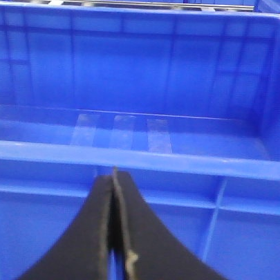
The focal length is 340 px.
[request] How much distance separates the camera from the empty box seen at (94, 155)?
[reply] About 7.2 inches.
